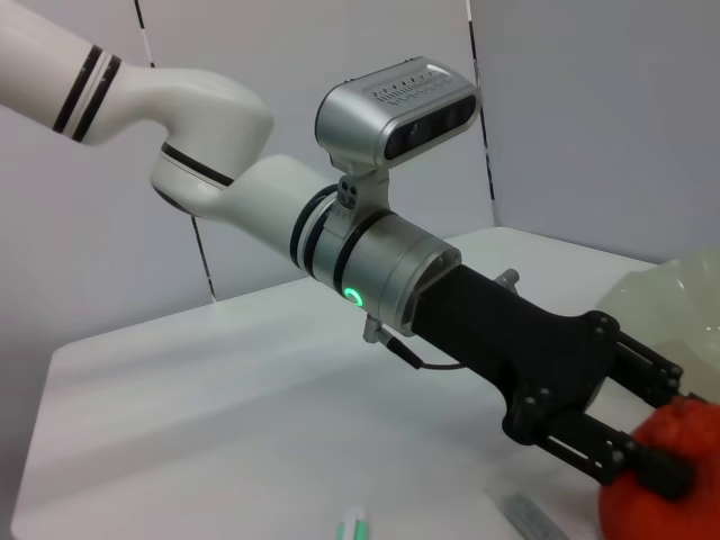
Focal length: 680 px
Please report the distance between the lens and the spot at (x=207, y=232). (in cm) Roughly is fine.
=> Roughly 85 centimetres from the viewpoint.
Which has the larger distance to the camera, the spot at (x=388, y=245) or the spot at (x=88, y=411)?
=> It would be the spot at (x=88, y=411).
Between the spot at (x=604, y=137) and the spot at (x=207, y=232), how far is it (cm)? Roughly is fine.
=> The distance is about 47 centimetres.
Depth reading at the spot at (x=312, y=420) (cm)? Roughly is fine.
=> Around 50 centimetres.
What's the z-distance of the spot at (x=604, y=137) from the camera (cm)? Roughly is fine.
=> It's roughly 71 centimetres from the lens.
